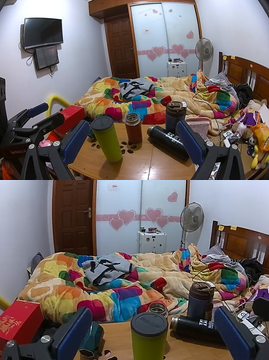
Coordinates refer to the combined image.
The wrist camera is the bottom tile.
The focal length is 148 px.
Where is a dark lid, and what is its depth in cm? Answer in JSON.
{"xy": [149, 324], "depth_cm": 24.2}
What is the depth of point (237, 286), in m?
0.88
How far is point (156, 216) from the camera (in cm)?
235.8
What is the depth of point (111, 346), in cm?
38.4
